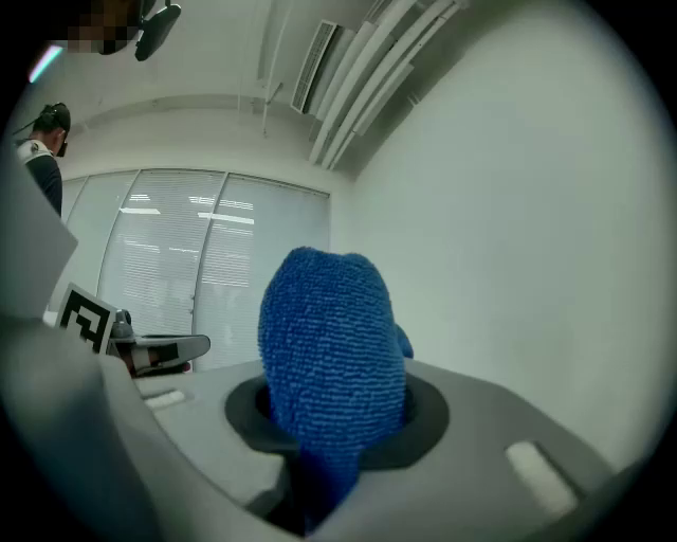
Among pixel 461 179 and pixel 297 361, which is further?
pixel 461 179

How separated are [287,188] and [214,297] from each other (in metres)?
1.225

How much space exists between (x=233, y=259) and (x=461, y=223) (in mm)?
1537

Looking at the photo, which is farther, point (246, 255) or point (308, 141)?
point (308, 141)

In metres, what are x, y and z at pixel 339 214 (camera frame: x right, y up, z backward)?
(-0.006, 0.603, -1.667)

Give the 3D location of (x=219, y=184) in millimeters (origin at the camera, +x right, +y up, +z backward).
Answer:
(-1140, 813, -1200)

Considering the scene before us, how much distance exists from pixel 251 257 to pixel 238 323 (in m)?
0.526

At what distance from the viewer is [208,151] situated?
118.0cm

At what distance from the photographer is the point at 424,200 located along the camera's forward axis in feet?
2.883

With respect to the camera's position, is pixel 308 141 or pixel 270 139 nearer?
pixel 270 139

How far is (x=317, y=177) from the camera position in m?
1.680

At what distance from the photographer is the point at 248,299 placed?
112.4cm

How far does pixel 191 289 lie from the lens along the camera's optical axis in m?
0.939

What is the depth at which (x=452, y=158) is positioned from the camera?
2.247 ft

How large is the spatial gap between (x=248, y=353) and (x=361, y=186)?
6.273 ft

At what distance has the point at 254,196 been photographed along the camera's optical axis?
4.387 ft

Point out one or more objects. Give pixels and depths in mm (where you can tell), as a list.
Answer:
- plain white wall (508,233)
- blue cloth (329,338): 55 mm
- person (43,149)
- vent (316,60)

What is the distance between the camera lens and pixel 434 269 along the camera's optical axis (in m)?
0.793
